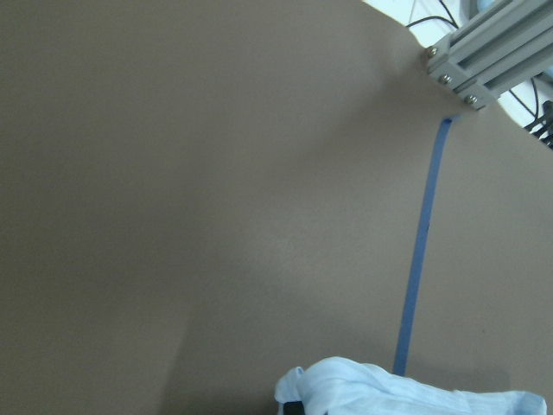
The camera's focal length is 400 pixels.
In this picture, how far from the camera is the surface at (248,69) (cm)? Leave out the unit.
27.0
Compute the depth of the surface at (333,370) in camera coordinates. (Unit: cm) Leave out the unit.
18.6
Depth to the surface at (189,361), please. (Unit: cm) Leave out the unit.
20.4
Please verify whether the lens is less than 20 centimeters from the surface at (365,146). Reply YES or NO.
NO
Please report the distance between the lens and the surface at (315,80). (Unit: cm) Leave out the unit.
29.4
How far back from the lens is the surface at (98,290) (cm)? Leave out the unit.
19.5
